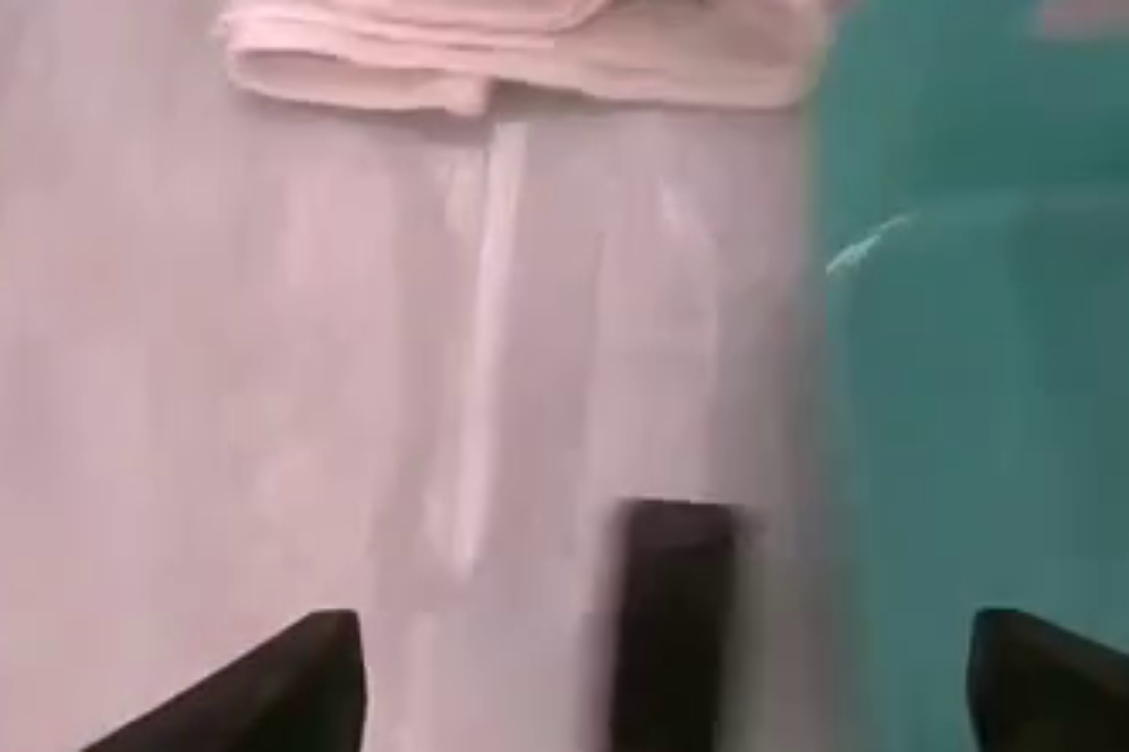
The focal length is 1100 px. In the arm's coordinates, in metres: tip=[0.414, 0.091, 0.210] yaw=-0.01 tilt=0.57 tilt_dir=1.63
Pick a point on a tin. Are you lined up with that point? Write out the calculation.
Tin: pixel (668, 634)
Where the gripper would land: (644, 677)
Offset right in the image: about 0.007 m
Offset up in the image: about 0.012 m
Image right, in the arm's axes = (cos(yaw), sin(yaw)) = (cos(-0.01), sin(-0.01)) = (1.000, -0.010)
Image up, in the arm's axes = (-sin(yaw), cos(yaw)) = (0.010, 1.000)
Move = offset right * image right + offset up * image up = 0.007 * (1.000, -0.010) + 0.012 * (0.010, 1.000) = (0.007, 0.012) m
Goal = tip + move = (0.414, 0.091) + (0.007, 0.012) = (0.421, 0.103) m
Distance to move = sqrt(0.007^2 + 0.012^2) = 0.014 m
Lined up (within 0.02 m)? 0.014 < 0.02, so yes
